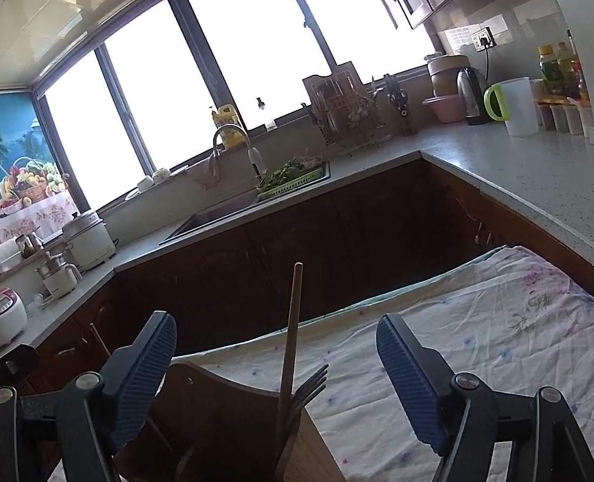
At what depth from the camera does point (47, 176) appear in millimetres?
1747

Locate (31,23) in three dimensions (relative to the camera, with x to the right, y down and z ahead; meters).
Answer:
(-1.498, -1.246, 1.054)

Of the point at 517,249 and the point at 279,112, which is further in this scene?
the point at 279,112

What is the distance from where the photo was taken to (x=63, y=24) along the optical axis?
130.2 centimetres

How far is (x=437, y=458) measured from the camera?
0.222 meters

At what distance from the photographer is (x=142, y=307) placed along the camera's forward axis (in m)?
1.427

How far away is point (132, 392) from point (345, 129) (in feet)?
4.825

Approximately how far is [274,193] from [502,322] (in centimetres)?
106.7

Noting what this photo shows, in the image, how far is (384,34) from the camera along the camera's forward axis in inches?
59.99

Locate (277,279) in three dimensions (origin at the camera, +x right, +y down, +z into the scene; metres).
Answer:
(-0.080, 0.157, 1.303)

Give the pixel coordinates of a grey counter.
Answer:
(556, 184)

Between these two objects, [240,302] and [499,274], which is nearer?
[499,274]

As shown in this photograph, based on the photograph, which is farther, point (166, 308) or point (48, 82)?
point (48, 82)

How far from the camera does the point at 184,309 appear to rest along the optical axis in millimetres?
1405

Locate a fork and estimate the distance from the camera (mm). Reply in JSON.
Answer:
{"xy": [310, 389], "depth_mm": 185}

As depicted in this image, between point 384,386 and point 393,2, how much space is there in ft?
5.182

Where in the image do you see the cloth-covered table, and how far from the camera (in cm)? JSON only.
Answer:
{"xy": [529, 341], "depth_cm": 28.0}

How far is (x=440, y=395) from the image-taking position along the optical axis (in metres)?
0.072

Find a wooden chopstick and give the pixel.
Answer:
(289,341)

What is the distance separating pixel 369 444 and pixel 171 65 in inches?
82.54

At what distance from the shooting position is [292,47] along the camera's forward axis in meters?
1.606
